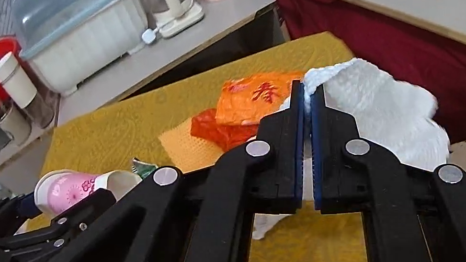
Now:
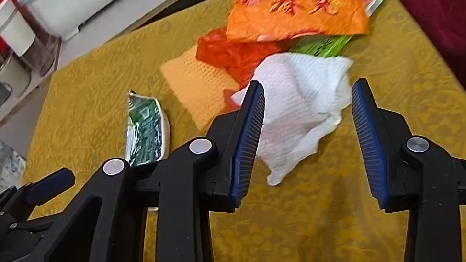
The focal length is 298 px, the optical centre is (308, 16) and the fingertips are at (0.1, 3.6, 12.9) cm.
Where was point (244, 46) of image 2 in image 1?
[230, 128]
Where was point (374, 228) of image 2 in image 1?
out of view
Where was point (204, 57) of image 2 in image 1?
[197, 133]
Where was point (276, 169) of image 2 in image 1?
[259, 226]
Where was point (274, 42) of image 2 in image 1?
[255, 125]
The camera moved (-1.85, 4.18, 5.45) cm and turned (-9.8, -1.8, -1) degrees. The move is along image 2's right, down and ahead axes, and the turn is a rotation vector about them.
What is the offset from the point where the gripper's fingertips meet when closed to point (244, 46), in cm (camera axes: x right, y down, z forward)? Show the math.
Same point in image 1: (230, 128)
Lens distortion: too large to triangulate
Depth ≈ 29.1 cm
Right of the camera ≈ -6.4 cm
Down from the camera ≈ 3.0 cm
Offset = (right, down, depth) - fingertips = (-6.4, 3.0, 29.1) - (0.1, 3.6, 12.9) = (-6.5, -0.6, 16.2) cm
Between the fingers? no
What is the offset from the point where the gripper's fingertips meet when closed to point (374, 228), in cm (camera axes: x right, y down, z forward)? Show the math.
Same point in image 1: out of view, so can't triangulate
Depth ≈ 18.3 cm
Right of the camera ≈ 5.2 cm
Down from the camera ≈ 16.4 cm
Offset = (right, down, depth) - fingertips = (5.2, 16.4, 18.3) - (0.1, 3.6, 12.9) = (5.1, 12.8, 5.4) cm
Between the fingers? no
